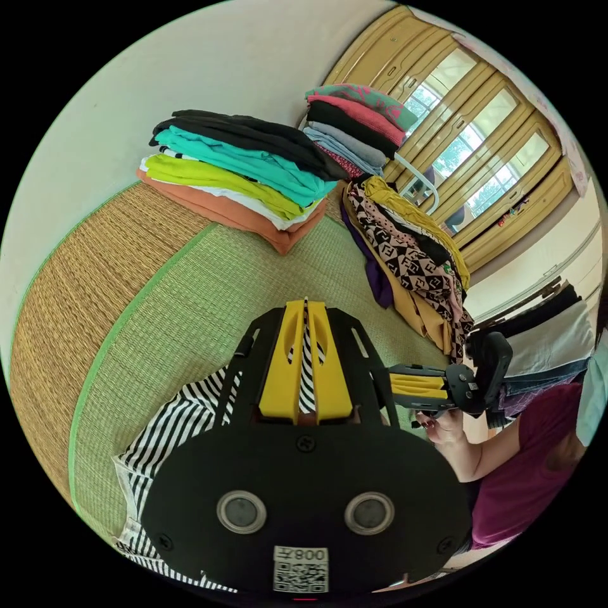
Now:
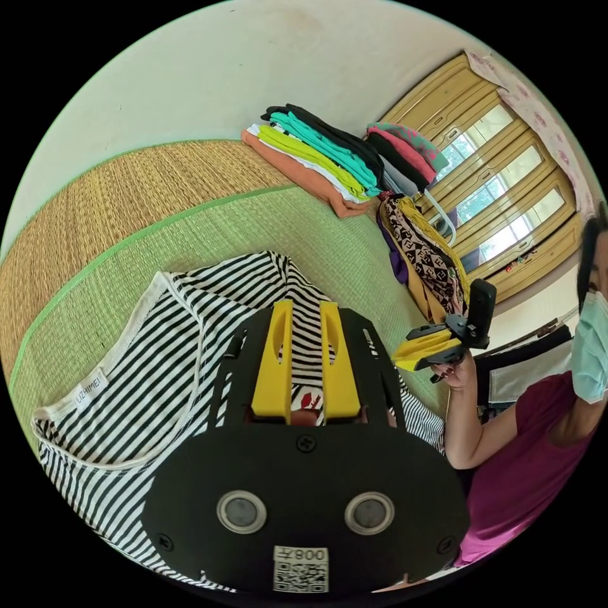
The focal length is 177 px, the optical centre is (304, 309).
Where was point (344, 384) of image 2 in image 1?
moved
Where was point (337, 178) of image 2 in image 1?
[258, 201]
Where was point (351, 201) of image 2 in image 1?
[290, 226]
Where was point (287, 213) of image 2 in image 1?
[204, 291]
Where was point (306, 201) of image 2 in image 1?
[230, 247]
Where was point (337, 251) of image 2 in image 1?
hidden
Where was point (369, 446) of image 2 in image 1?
on the gripper
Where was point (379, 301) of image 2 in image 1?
hidden
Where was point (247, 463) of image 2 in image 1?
on the gripper
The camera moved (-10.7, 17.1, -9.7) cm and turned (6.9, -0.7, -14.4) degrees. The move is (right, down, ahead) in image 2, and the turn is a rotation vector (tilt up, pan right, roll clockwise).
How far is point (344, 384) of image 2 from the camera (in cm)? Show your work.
Match in image 1: it moved, so can't triangulate
Depth ~ 7.1 cm
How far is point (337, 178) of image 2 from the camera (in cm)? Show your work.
Match in image 1: (258, 201)
Lens distortion: too large to triangulate
Depth ~ 36.8 cm
